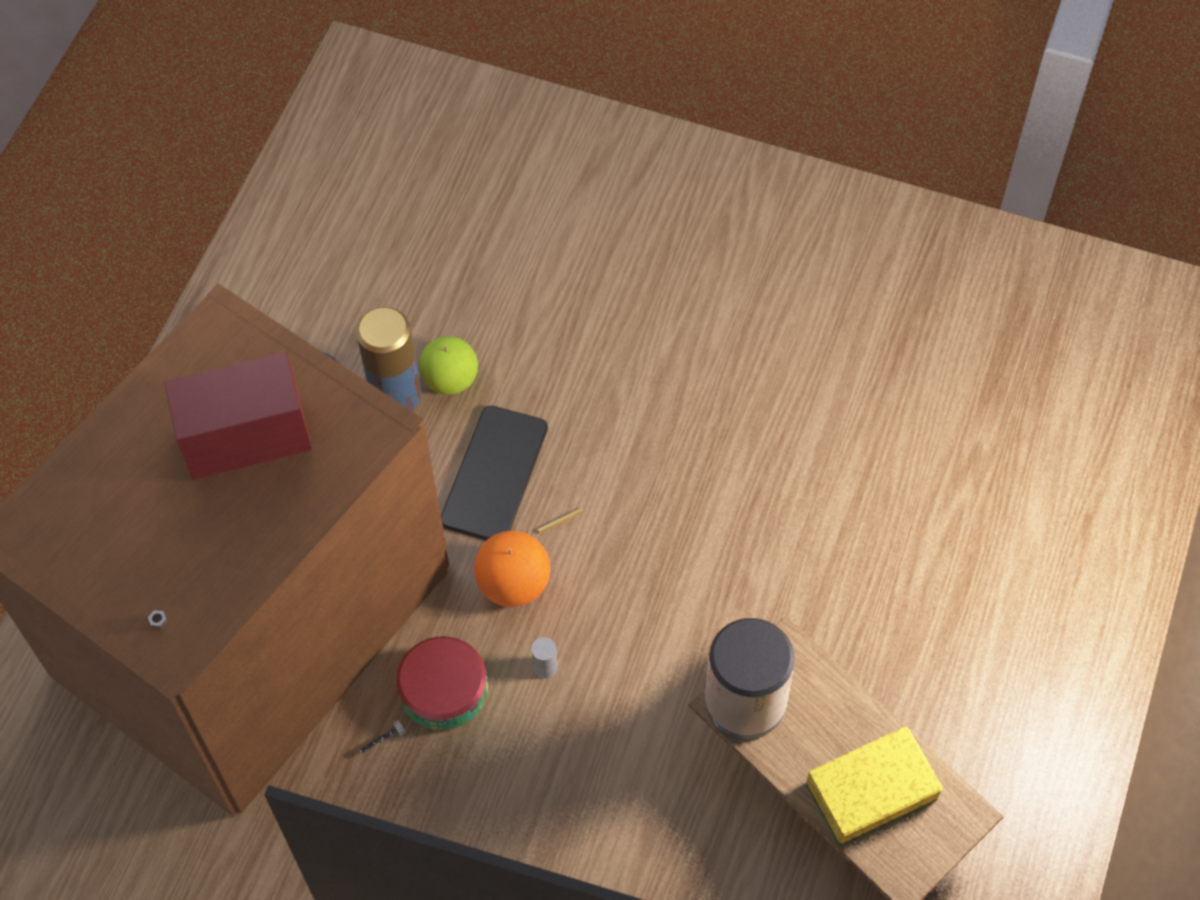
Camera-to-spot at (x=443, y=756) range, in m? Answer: 1.89
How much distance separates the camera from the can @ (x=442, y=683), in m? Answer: 1.89
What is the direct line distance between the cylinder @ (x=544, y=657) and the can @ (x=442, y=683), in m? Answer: 0.10
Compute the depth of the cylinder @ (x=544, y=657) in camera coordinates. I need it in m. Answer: 1.89
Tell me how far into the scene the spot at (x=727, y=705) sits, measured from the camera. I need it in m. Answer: 1.75
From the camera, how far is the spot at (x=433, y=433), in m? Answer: 2.06
